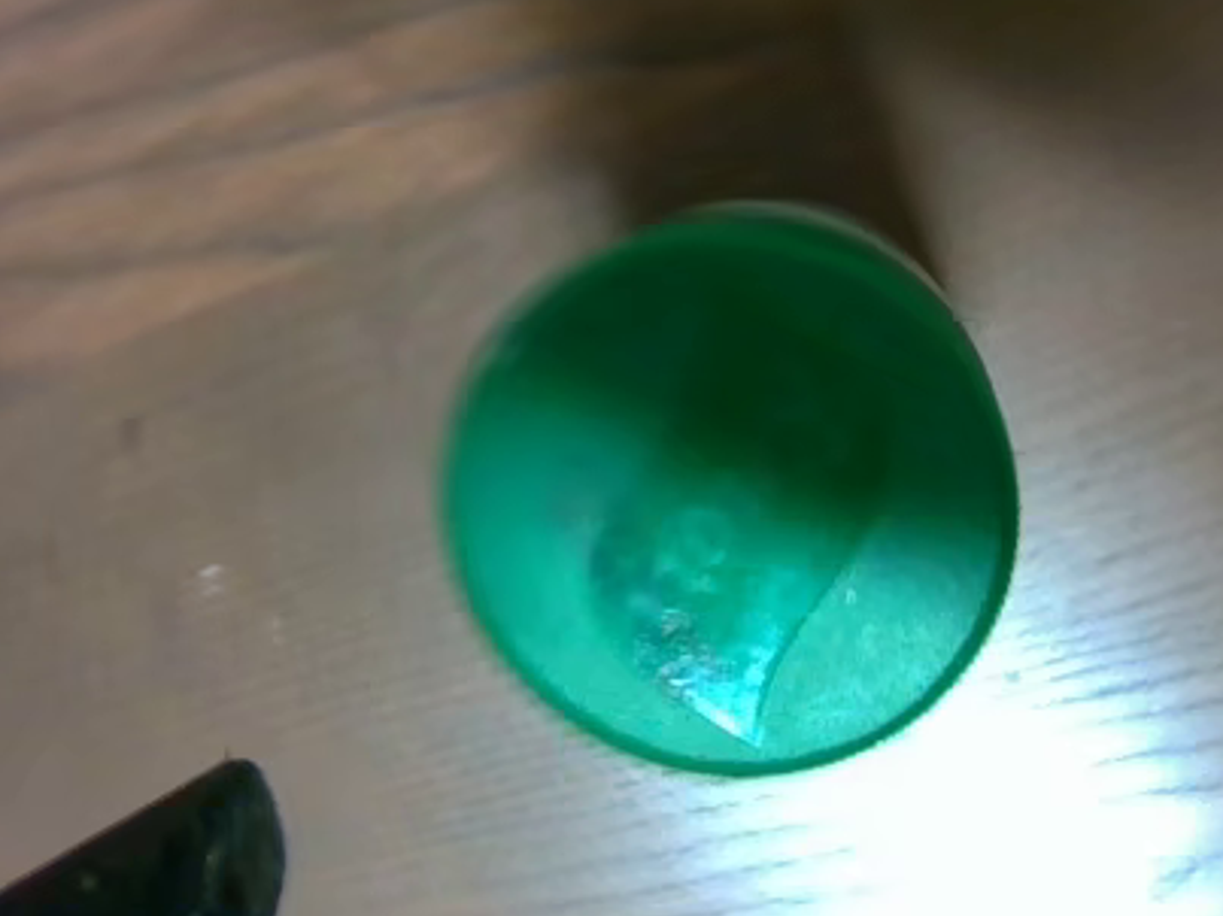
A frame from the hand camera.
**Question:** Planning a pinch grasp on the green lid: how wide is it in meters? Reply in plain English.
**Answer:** The true width of the green lid is 0.062 meters.

